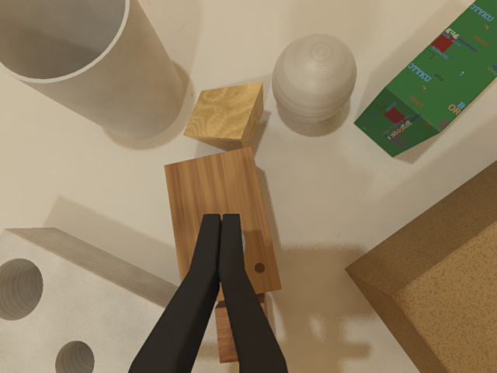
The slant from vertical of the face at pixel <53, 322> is 90°.
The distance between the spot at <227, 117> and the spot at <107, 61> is 8 centimetres.
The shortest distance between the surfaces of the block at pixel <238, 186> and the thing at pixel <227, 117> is 1 centimetre.
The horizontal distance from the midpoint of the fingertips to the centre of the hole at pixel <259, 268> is 3 centimetres.
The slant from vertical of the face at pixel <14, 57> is 0°.
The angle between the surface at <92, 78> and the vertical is 0°.
